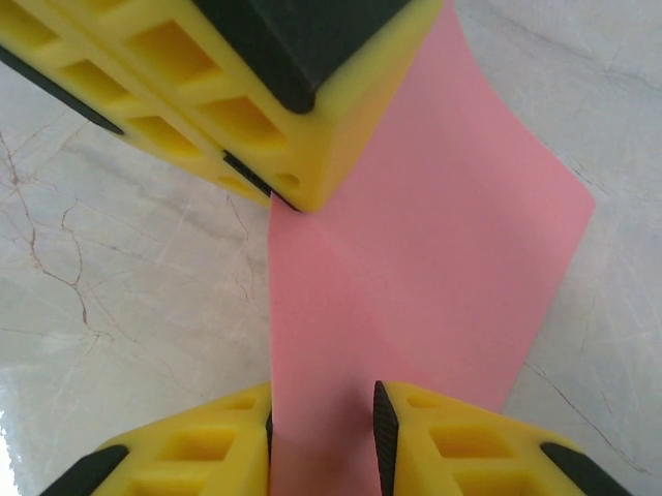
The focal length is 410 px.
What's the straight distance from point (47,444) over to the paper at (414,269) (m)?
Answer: approx. 0.105m
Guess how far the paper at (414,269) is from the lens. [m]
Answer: approx. 0.122m
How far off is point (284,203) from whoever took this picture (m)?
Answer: approx. 0.078m
